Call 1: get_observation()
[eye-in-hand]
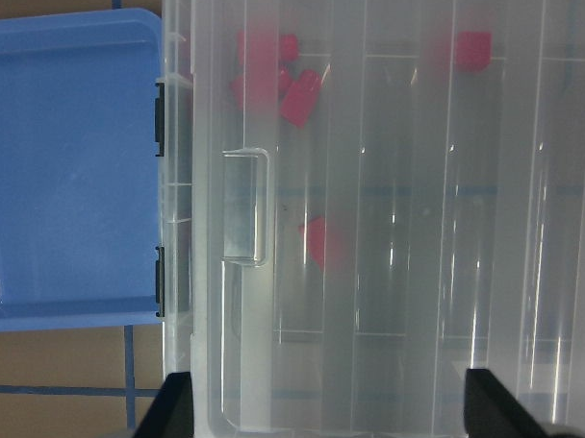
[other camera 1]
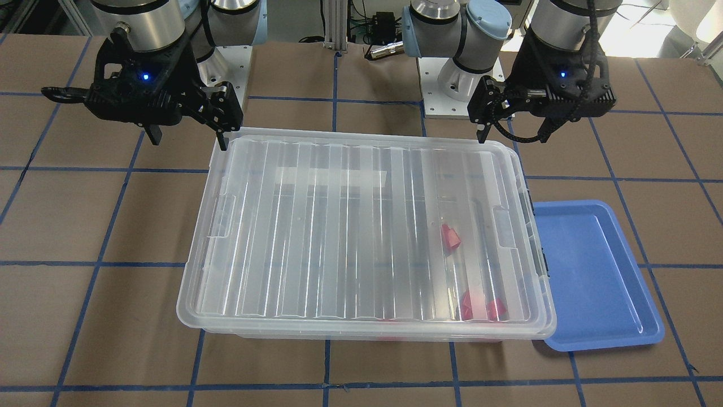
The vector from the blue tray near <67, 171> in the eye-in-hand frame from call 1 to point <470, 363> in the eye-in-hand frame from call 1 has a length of 44 centimeters.
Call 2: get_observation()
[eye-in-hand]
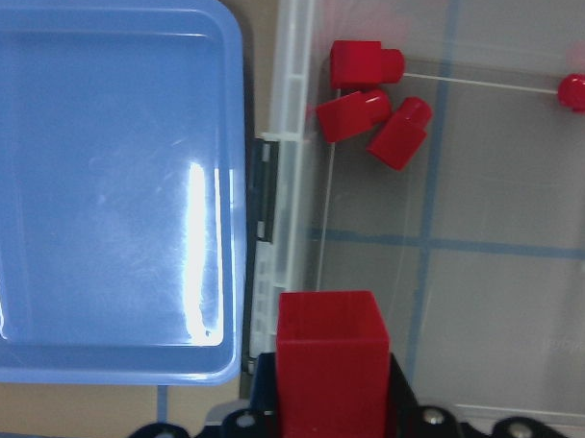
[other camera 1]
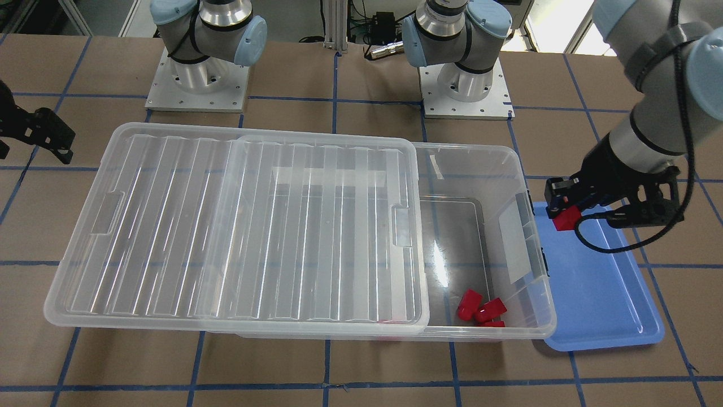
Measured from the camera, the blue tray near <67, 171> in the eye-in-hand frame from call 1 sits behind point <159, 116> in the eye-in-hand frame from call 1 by 19 centimeters.
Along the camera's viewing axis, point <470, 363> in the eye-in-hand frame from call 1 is 31 centimeters out.
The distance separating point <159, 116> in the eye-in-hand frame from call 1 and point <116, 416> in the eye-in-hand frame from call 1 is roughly 39 centimeters.
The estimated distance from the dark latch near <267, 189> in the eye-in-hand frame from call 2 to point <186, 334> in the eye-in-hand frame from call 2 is 25 centimeters.
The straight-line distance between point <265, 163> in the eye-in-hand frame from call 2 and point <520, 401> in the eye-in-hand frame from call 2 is 38 centimeters.
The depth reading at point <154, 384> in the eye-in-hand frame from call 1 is 52 centimeters.
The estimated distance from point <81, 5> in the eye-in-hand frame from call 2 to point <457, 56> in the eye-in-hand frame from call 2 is 30 centimeters.
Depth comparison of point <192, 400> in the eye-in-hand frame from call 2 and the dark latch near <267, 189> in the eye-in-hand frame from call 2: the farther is point <192, 400> in the eye-in-hand frame from call 2.
